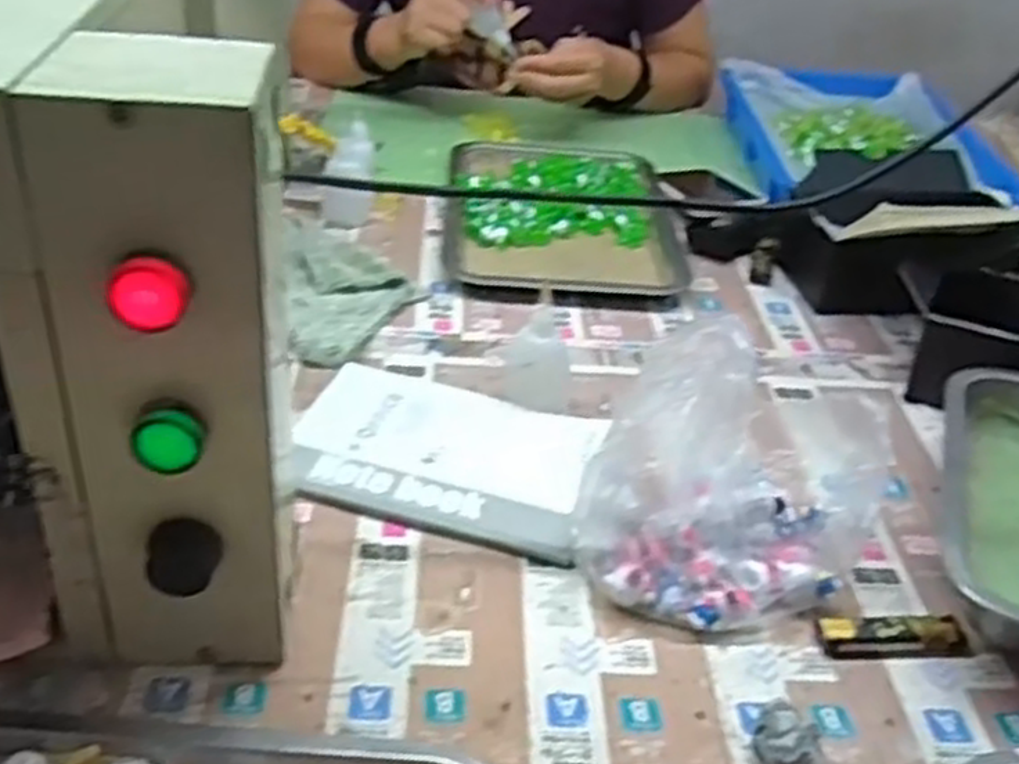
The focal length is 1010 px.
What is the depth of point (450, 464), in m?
0.639
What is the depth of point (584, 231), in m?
0.953
